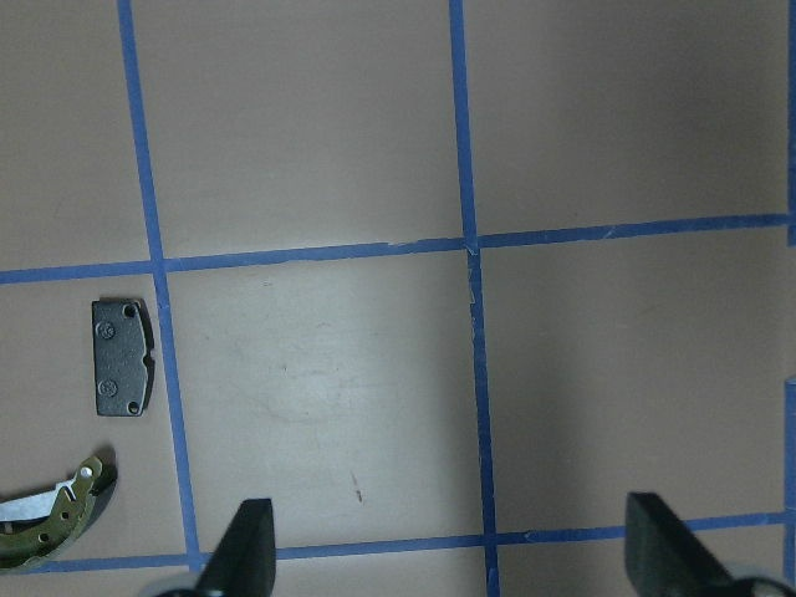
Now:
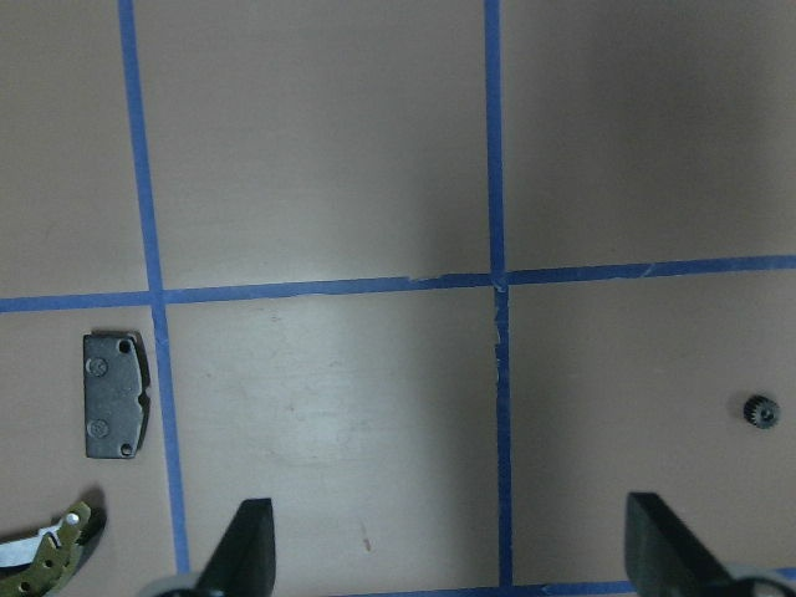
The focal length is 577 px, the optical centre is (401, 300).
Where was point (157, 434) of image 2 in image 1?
[161, 393]
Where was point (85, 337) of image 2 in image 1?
[93, 303]
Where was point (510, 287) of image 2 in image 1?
[482, 250]
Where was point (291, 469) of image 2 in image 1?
[285, 424]
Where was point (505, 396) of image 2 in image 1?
[481, 352]
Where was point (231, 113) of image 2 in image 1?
[223, 95]
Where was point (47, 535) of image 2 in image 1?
[63, 489]
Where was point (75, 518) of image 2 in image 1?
[88, 471]
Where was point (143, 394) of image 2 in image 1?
[148, 356]
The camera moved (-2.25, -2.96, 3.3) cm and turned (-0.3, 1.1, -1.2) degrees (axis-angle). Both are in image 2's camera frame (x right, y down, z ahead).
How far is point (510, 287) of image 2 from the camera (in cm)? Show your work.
Same point in image 1: (482, 250)
Lens distortion: small
Without the rotation = (482, 250) rotated by (0.3, -1.1, 1.2) degrees = (472, 249)
Disparity in x = 472 - 510 = -38 px
Pixels from centre = 472 - 401 = 71 px
Depth = (focal length * move right - pixels from centre * move ahead) / disparity = (577 * (-2.25) - 71 * 3.3) / (-38) = (-1298.25 - 234.3) / (-38) = -1532.55 / (-38) = 40.3 cm
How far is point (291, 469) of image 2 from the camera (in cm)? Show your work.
Same point in image 1: (285, 424)
Lens distortion: small
Without the rotation = (285, 424) rotated by (0.3, -1.1, 1.2) degrees = (271, 419)
Disparity in y = 419 - 469 = -50 px
Pixels from centre = 419 - 300 = 119 px
Depth = (focal length * move down - pixels from centre * move ahead) / disparity = (577 * (-2.96) - 119 * 3.3) / (-50) = (-1707.92 - 392.7) / (-50) = -2100.62 / (-50) = 42.0 cm
